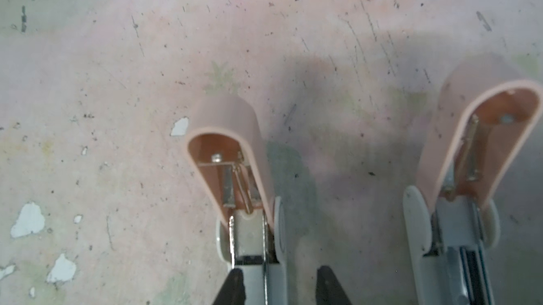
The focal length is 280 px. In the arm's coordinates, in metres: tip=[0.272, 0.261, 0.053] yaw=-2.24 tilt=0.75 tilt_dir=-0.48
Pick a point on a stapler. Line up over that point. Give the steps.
Stapler: pixel (491, 105)
Where the gripper would land: (284, 265)
Offset right in the image ≈ 0.069 m
Offset up in the image ≈ 0.050 m
Image right, in the arm's axes = (cos(yaw), sin(yaw)) = (cos(-2.24), sin(-2.24)) = (-0.620, -0.784)
Image up, in the arm's axes = (-sin(yaw), cos(yaw)) = (0.784, -0.620)
Move = offset right × image right + offset up × image up = 0.069 × (-0.620, -0.784) + 0.050 × (0.784, -0.620) = (-0.004, -0.085) m
New position = tip + move = (0.272, 0.261) + (-0.004, -0.085) = (0.268, 0.176) m
Length of the move = √((-0.004)² + (-0.085)²) = 0.085 m
Lined up already (within 0.02 m)? 0.085 ≥ 0.02, so no
